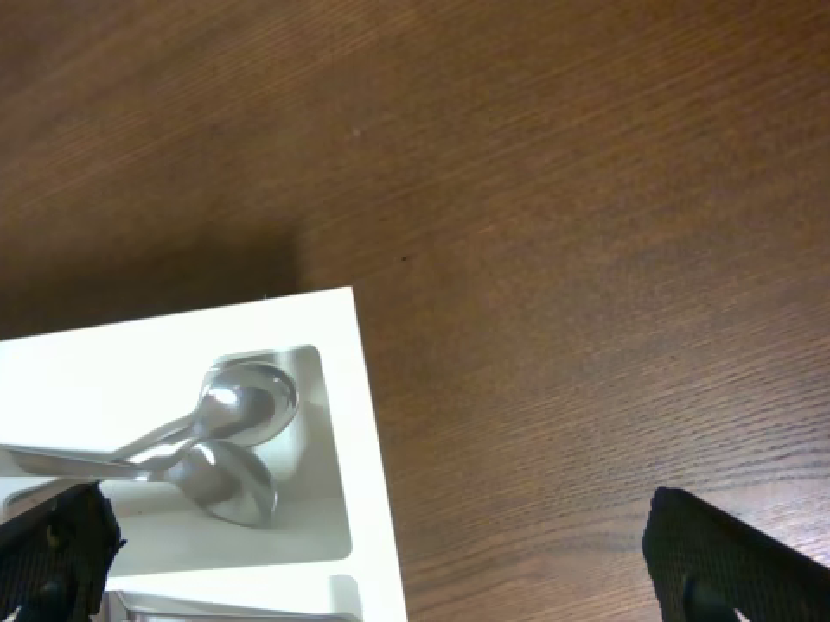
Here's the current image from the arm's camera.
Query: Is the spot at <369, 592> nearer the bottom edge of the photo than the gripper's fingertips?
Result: Yes.
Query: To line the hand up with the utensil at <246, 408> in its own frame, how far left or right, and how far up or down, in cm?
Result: 6.3 centimetres to the left; 8.6 centimetres down.
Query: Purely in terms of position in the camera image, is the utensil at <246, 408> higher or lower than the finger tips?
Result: Higher.
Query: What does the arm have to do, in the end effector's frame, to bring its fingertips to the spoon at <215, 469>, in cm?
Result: 7.9 centimetres to the left; 11.6 centimetres down; 14.6 centimetres forward.
